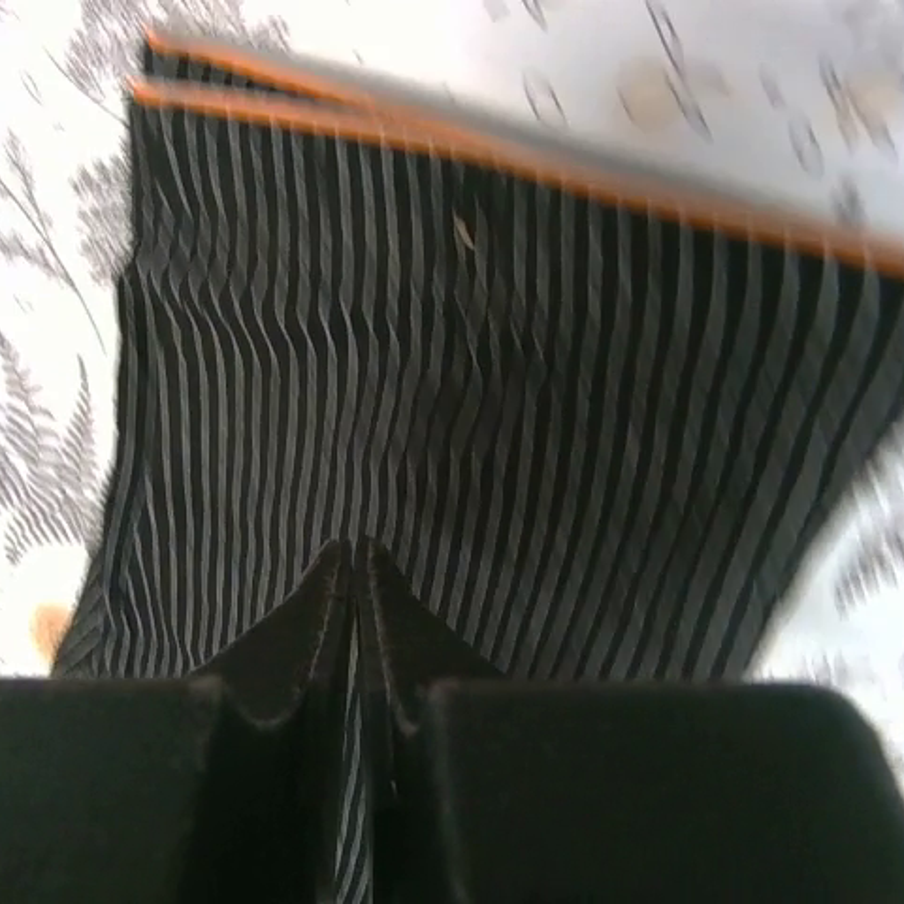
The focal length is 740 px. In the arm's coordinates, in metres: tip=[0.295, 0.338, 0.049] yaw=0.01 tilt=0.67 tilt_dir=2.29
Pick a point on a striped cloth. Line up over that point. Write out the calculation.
Striped cloth: at (596, 413)
Going straight down, the gripper lands at: (413, 500)
Gap right in the image: about 0.038 m
Gap up in the image: about 0.027 m
Image right, in the arm's axes = (cos(yaw), sin(yaw)) = (cos(0.01), sin(0.01)) = (1.000, 0.010)
Image up, in the arm's axes = (-sin(yaw), cos(yaw)) = (-0.010, 1.000)
Move = gap right * image right + gap up * image up = 0.038 * (1.000, 0.010) + 0.027 * (-0.010, 1.000) = (0.038, 0.027) m
New position = tip + move = (0.295, 0.338) + (0.038, 0.027) = (0.333, 0.365) m
Length of the move = sqrt(0.038^2 + 0.027^2) = 0.047 m
Lined up already (within 0.02 m)? 0.047 >= 0.02, so no
